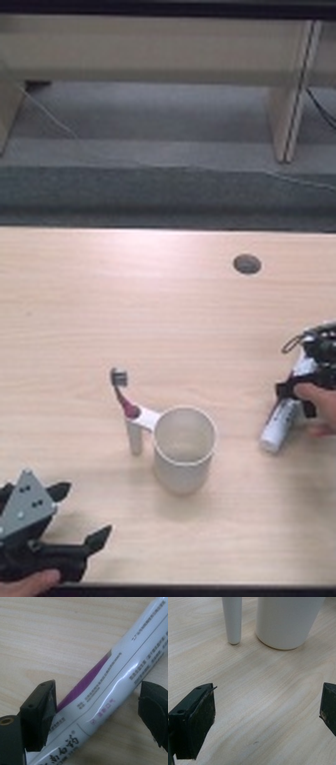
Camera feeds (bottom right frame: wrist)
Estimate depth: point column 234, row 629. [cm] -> 17.1
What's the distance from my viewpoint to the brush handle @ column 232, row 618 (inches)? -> 6.3
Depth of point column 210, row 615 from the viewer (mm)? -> 231
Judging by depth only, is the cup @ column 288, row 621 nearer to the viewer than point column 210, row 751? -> Nope.
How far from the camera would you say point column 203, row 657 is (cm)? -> 17.4
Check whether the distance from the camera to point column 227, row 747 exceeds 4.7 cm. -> Yep.
